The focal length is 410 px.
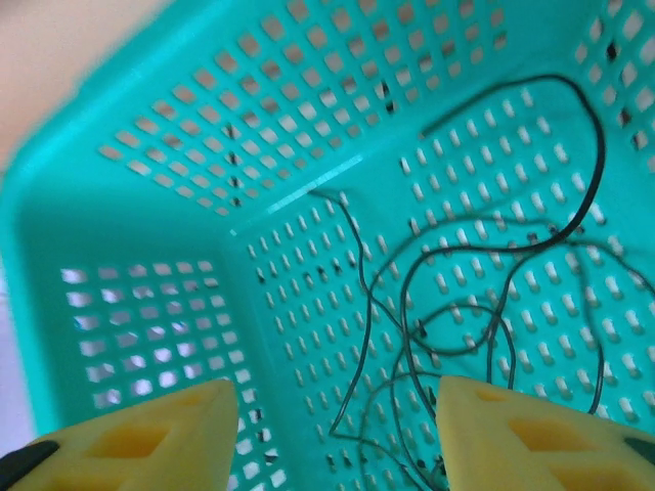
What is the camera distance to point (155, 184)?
0.190m

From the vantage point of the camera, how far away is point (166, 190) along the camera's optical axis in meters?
0.196

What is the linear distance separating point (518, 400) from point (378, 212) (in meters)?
0.138

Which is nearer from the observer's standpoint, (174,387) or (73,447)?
(73,447)

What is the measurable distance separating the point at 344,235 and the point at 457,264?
0.059 m

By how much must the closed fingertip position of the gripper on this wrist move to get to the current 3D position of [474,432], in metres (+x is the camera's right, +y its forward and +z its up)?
(0.024, -0.022, 0.002)

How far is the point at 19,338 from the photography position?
5.96 inches

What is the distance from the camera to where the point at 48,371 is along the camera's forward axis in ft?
0.483

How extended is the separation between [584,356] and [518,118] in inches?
4.25

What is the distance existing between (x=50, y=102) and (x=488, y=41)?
266 mm

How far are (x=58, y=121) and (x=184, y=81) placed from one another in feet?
0.170

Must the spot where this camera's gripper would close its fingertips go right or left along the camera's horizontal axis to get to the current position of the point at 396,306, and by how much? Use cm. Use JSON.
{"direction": "right", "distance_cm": 3.2}

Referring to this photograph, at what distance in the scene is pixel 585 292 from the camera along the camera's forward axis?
0.169 metres

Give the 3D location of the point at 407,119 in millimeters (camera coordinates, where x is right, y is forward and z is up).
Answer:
(40, 201, 65)

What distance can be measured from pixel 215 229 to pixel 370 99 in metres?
0.111

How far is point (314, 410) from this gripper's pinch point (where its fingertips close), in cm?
13.0

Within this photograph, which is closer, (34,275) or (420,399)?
(34,275)

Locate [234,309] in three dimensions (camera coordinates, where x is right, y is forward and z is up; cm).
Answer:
(-5.1, 22.5, -3.3)

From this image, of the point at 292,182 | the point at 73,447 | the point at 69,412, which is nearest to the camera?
the point at 73,447

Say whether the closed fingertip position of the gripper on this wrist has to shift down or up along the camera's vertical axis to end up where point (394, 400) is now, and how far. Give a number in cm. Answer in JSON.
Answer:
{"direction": "down", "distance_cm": 3.9}

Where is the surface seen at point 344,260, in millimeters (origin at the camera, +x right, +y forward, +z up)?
(9, 212, -5)

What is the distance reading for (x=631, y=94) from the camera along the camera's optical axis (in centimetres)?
15.5

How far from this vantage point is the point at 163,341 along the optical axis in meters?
0.187

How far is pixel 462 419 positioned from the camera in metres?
0.077

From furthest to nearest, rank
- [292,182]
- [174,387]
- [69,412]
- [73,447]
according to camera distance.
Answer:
[292,182]
[174,387]
[69,412]
[73,447]

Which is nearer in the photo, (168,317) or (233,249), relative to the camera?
(168,317)

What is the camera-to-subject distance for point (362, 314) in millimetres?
206
